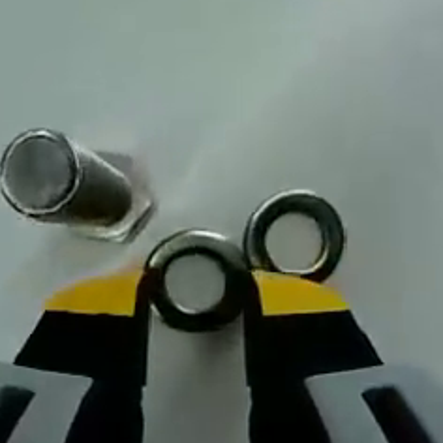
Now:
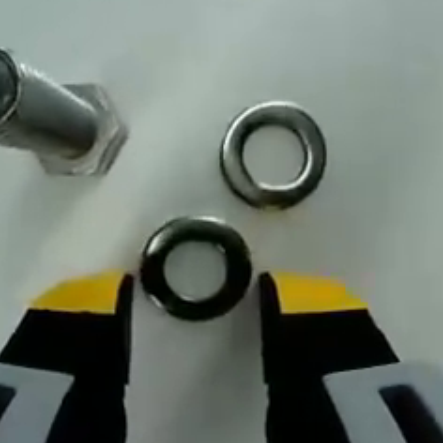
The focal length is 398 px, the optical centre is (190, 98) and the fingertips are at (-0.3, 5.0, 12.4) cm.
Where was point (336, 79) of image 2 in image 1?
[361, 172]
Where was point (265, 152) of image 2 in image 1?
[288, 238]
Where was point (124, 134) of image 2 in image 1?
[155, 206]
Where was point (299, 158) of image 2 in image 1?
[318, 245]
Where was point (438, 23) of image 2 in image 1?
out of view
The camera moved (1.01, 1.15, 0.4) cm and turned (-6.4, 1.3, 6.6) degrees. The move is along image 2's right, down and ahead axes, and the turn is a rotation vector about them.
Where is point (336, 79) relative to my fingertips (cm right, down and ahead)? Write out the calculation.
Same point in image 1: (361, 172)
Lens distortion: too large to triangulate
Depth by eye ≈ 13.6 cm
Right of the camera ≈ 5.3 cm
Down from the camera ≈ -0.7 cm
Offset = (right, down, depth) - fingertips = (5.3, -0.7, 13.6) - (-0.3, 5.0, 12.4) = (5.6, -5.7, 1.2) cm
Between the fingers? no
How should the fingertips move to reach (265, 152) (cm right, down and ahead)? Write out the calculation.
Same point in image 1: (288, 238)
Lens distortion: too large to triangulate
Depth by eye ≈ 13.1 cm
Right of the camera = (x - centre x) * depth / focal length = (265 - 190) * 13.1 / 398 = 2.5 cm
Down from the camera = (y - centre y) * depth / focal length = (152 - 98) * 13.1 / 398 = 1.8 cm
Offset = (right, down, depth) - fingertips = (2.5, 1.8, 13.1) - (-0.3, 5.0, 12.4) = (2.8, -3.2, 0.7) cm
Between the fingers? no
